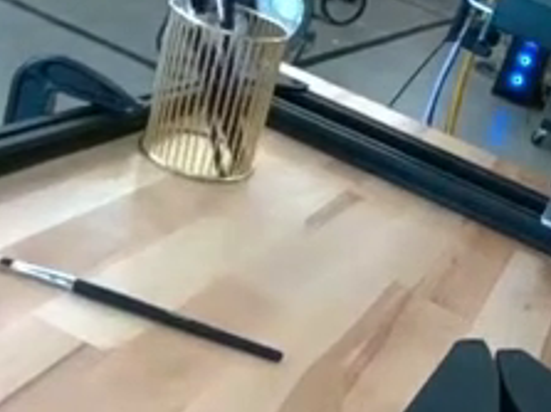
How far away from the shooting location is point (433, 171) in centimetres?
63.0

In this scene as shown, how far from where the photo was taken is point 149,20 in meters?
3.81

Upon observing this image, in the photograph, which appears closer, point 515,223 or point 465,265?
point 465,265

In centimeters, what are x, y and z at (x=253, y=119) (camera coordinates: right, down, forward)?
(-1.2, -5.8, 55.6)

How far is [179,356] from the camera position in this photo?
0.38 m

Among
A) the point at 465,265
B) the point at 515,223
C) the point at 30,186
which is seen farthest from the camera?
the point at 515,223

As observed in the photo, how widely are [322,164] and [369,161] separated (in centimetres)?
4.0

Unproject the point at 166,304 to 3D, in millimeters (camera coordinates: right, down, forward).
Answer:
(-52, 50, 415)

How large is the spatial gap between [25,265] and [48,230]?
41 millimetres

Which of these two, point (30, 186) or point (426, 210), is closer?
point (30, 186)

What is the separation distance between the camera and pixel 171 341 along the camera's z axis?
38.8 cm

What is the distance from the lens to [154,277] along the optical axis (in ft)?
1.42

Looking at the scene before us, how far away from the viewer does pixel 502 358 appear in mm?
96

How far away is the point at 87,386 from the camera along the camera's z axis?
348mm

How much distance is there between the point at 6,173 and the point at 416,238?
259 mm

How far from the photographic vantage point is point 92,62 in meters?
3.06

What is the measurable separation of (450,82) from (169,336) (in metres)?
0.79

